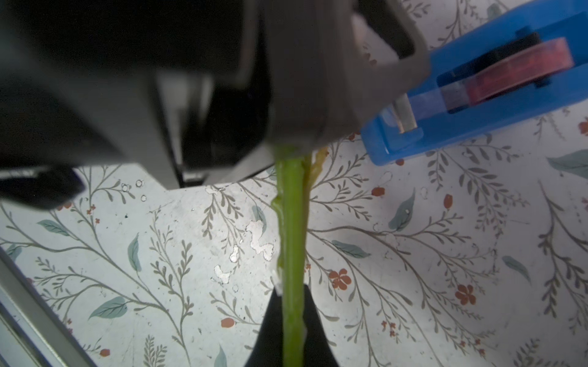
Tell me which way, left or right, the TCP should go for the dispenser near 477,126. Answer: Right, that's it.
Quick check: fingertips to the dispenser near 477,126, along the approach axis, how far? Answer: I'd say 2.0 in.
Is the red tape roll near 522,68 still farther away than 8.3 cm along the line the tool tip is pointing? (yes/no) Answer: No.
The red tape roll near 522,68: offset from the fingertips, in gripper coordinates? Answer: Go 4.3 in right, 3.5 in up and 1.9 in forward.
